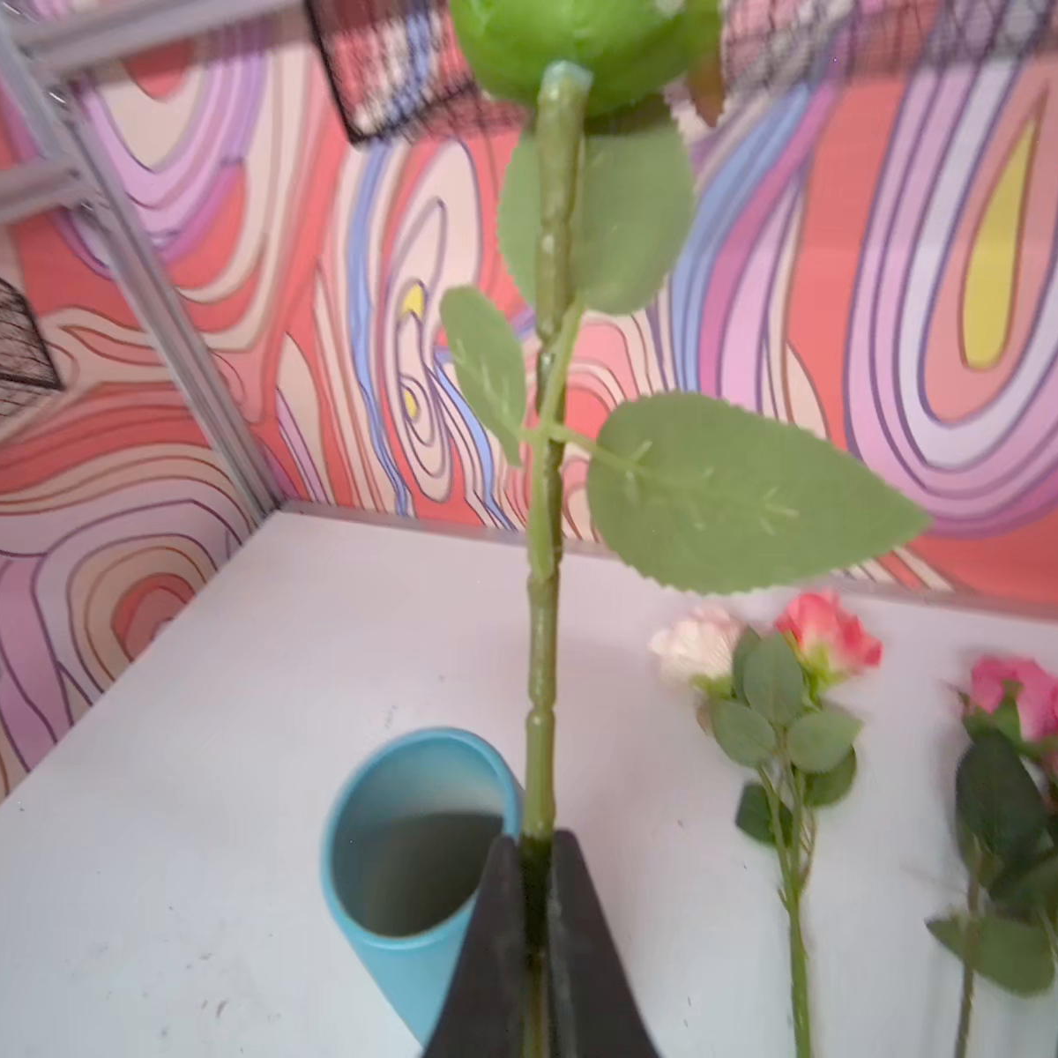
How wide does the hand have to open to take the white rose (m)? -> around 0.060 m
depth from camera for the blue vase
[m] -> around 0.233 m
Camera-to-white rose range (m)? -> around 0.437 m
